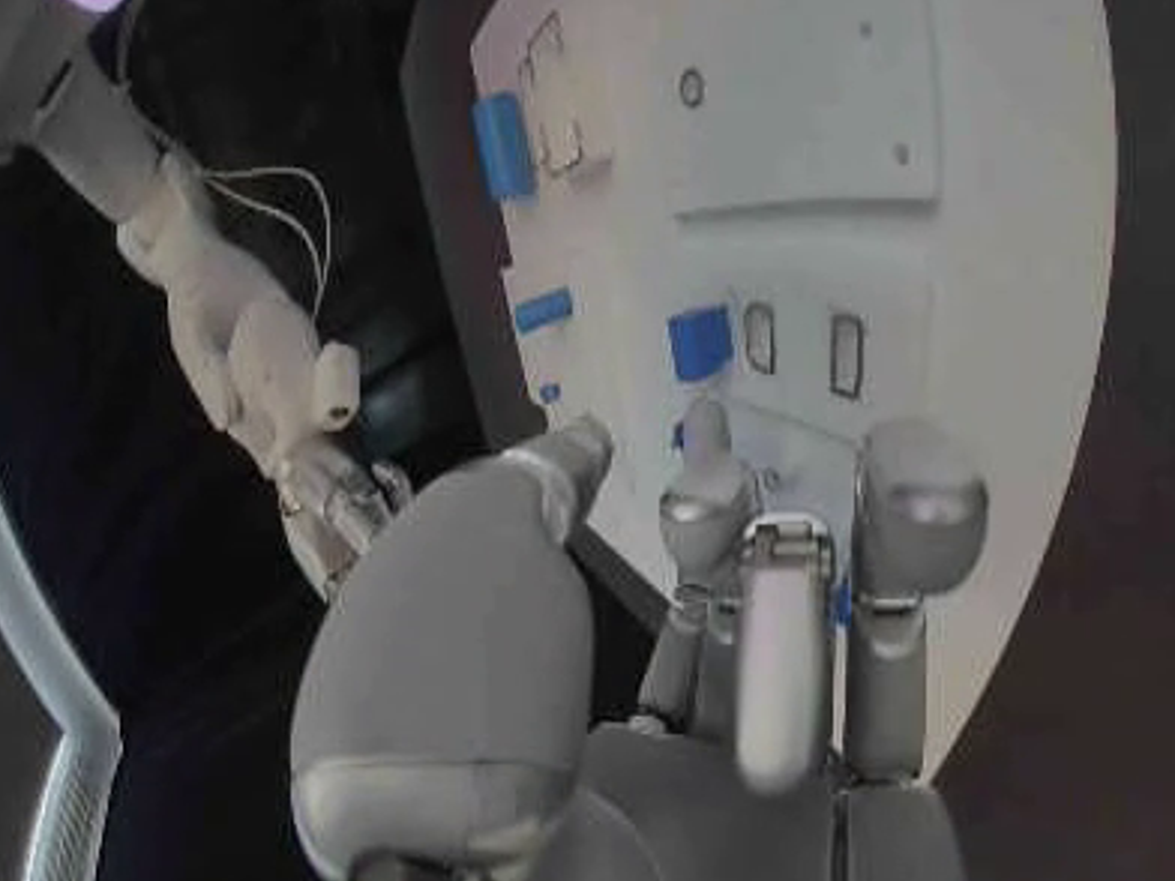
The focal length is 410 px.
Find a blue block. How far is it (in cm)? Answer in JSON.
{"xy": [499, 121], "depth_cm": 21.9}
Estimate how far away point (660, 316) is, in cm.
19.7
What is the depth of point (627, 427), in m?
0.26
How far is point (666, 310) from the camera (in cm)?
19.0
